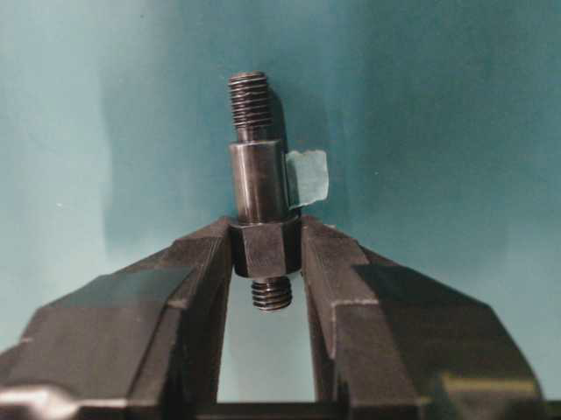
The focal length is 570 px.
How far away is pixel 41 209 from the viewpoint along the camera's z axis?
0.556 feet

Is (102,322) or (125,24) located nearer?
(102,322)

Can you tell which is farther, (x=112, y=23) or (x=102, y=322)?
(x=112, y=23)

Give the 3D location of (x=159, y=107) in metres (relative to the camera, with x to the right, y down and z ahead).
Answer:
(-0.033, -0.031, 0.160)

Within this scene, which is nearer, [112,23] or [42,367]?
[42,367]

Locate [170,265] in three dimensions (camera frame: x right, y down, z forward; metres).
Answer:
(-0.021, 0.009, 0.111)

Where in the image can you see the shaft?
(260, 187)

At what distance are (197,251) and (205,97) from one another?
0.056 metres

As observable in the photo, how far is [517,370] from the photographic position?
7.8 cm

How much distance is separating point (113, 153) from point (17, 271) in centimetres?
4.9

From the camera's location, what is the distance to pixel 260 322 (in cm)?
18.0

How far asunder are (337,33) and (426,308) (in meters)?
0.092

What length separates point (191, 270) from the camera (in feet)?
0.357

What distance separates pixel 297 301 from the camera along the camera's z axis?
0.178m

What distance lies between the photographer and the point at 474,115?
16.0 centimetres

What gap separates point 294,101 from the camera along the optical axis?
16.0 cm

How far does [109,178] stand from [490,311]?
0.383ft

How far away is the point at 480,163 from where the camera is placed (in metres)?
0.164
